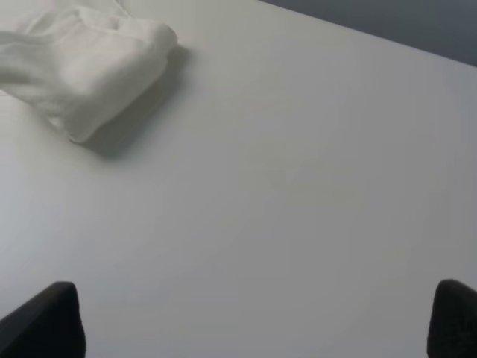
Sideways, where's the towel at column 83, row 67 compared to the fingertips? 16.2 centimeters left
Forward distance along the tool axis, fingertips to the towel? roughly 41.7 centimeters
